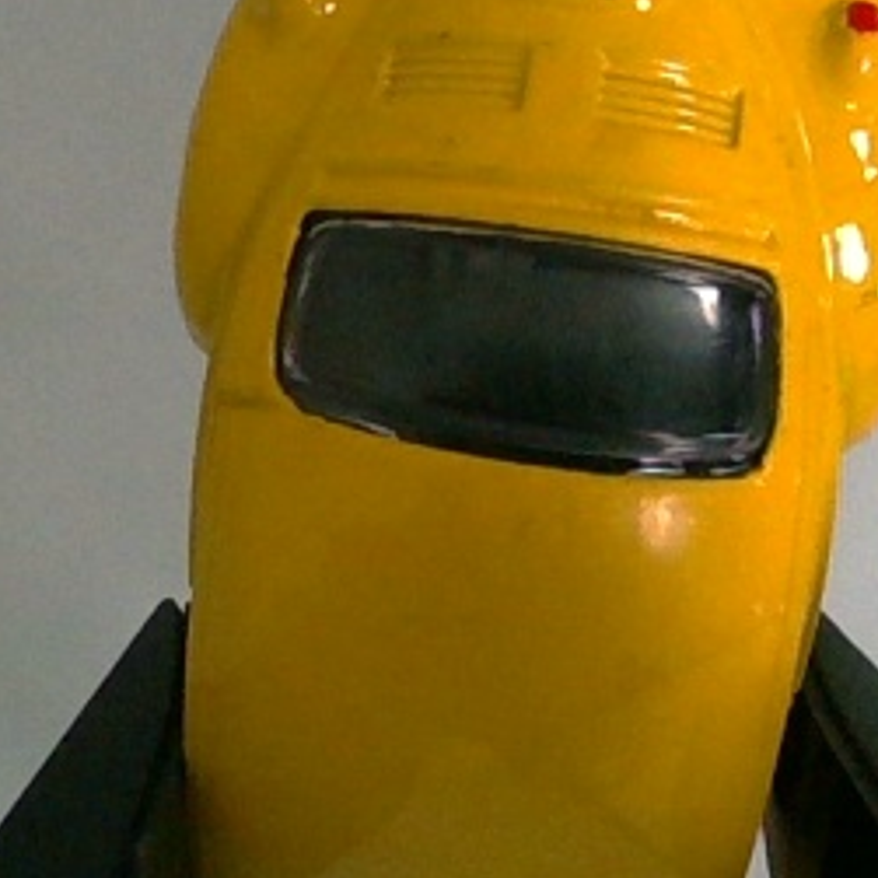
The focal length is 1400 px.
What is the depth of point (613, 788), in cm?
7.3
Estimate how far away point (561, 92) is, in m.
0.076
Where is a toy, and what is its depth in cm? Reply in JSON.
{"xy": [554, 211], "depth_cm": 7.4}
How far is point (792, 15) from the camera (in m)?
0.082
